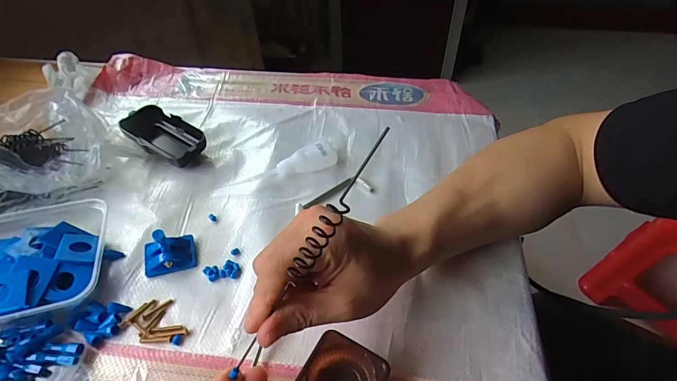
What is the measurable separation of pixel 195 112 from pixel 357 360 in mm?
390

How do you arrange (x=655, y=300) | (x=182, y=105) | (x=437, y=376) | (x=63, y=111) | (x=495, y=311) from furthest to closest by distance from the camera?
(x=655, y=300) > (x=182, y=105) > (x=63, y=111) > (x=495, y=311) > (x=437, y=376)

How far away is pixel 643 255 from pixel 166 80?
1.241 m

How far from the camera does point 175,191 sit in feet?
1.382

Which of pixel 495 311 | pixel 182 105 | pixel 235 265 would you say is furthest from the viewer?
pixel 182 105

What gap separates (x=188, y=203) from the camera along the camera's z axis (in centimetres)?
41.1

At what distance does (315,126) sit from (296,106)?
4.6 centimetres

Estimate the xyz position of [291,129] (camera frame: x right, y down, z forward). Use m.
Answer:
(-0.058, -0.077, 0.487)

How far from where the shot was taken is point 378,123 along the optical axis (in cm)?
48.9

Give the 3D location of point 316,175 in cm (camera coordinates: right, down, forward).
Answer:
(-2.5, -1.6, 43.2)

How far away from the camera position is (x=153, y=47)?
1.458 m

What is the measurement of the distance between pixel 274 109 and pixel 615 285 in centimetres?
112.5

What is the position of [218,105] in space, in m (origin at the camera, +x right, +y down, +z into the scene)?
(-0.161, -0.114, 0.527)

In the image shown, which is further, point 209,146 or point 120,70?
point 120,70

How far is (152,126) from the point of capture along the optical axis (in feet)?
1.607

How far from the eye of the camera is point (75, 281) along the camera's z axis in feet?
1.078

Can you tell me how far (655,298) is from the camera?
3.782 feet

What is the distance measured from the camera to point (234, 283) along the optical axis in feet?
1.145

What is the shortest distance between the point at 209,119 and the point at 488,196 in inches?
13.89

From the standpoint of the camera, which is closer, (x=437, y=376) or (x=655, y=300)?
(x=437, y=376)

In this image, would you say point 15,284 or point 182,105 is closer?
point 15,284

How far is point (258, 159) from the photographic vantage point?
1.486 feet

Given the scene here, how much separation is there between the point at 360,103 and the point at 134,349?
1.233 ft
